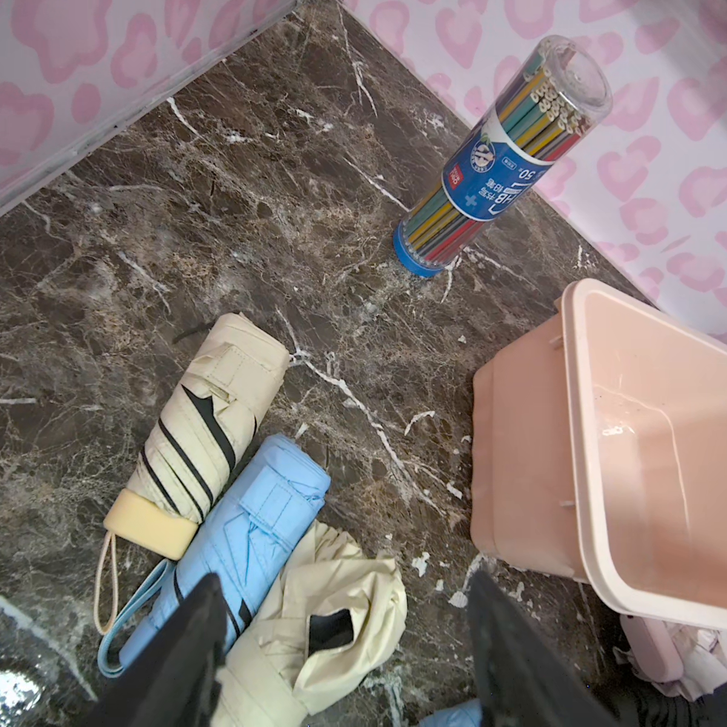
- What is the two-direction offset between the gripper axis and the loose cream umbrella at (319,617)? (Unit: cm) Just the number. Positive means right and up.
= -1.5, -14.5
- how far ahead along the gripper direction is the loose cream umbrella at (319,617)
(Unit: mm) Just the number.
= 87
